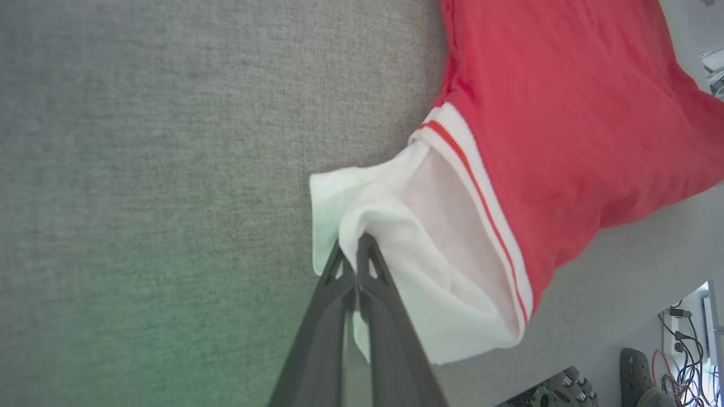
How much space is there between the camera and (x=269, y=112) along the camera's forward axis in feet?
0.311

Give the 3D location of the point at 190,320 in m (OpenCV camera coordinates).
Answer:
(-0.054, 0.040, 0.087)

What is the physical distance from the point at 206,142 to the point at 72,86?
0.130ft

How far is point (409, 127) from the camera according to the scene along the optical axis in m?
0.114

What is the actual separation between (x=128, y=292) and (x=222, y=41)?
0.277ft

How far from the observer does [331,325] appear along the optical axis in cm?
6.3

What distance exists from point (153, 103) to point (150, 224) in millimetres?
37

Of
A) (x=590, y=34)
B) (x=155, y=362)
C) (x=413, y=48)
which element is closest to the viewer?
(x=155, y=362)

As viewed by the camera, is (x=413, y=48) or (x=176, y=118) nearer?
(x=176, y=118)

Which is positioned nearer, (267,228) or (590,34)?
(267,228)

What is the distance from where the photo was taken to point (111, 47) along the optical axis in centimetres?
8.0

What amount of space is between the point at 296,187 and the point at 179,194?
36 mm

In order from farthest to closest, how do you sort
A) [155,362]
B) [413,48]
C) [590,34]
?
[590,34] → [413,48] → [155,362]

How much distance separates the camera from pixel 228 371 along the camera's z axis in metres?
0.091

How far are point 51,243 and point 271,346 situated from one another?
0.237 feet

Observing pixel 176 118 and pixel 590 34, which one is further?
pixel 590 34

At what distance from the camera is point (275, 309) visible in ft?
0.315

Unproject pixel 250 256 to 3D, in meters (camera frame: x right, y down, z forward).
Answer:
(-0.037, 0.021, 0.093)

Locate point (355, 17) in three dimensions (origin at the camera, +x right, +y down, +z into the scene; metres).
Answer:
(-0.002, -0.070, 0.107)

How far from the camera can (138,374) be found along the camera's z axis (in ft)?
0.270

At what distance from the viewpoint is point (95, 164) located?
7.8 centimetres

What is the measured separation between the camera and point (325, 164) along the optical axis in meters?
0.101
